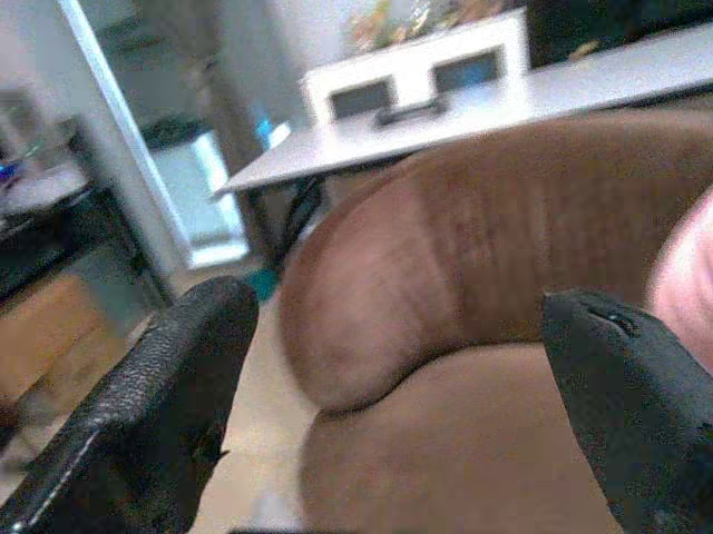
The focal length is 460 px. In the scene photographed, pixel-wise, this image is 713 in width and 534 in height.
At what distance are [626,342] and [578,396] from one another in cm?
1.9

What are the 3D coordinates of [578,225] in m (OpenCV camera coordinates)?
(0.353, -0.067, 0.733)

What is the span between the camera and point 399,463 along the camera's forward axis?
2.101ft

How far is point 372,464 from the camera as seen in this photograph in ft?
2.155

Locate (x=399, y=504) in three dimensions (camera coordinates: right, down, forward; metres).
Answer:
(0.050, 0.309, 0.586)

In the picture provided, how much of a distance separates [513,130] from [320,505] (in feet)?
2.305

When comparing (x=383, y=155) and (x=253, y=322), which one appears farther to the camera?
(x=383, y=155)

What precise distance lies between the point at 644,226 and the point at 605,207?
62 millimetres

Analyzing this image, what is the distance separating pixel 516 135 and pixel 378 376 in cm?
49.5

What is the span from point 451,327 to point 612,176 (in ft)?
1.204

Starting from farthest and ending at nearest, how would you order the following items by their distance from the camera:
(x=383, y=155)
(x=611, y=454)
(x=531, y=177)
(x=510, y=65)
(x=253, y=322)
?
(x=510, y=65) → (x=383, y=155) → (x=531, y=177) → (x=253, y=322) → (x=611, y=454)

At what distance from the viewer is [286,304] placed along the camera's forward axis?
2.502ft

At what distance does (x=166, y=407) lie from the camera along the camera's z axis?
63 mm

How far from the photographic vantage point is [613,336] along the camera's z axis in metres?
0.074

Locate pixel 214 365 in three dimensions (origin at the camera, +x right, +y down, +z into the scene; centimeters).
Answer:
(-2.5, 1.7, 7.6)

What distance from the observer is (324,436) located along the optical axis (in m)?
0.759

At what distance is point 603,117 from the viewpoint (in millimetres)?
770

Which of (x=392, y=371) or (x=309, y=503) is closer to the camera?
(x=309, y=503)

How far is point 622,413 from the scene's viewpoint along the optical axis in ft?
0.232

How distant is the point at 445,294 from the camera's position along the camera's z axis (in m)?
0.826

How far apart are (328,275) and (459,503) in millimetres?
386

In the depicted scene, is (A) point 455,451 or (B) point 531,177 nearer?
(A) point 455,451

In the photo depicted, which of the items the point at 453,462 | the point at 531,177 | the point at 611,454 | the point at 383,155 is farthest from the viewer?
the point at 383,155
